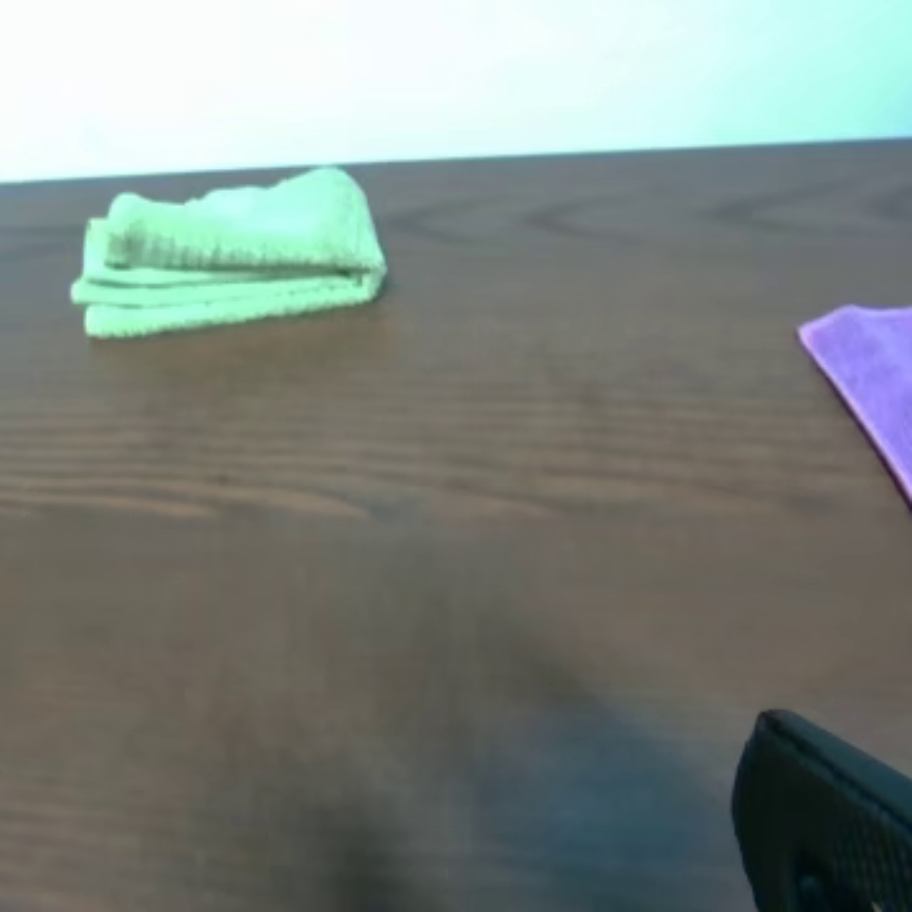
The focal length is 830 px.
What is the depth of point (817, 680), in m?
0.255
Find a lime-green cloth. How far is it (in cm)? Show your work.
Pixel: (241, 254)
Edges: (83, 271), (372, 232)
Span in pixels = sqrt((372 - 83)^2 + (271 - 232)^2) = 292 px
Physical span ≈ 15.2 cm
Distance = focal length * physical span / span in pixels = 830 * 15.2 / 292 = 43.2 cm
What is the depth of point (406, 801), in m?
0.237
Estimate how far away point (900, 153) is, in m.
0.539
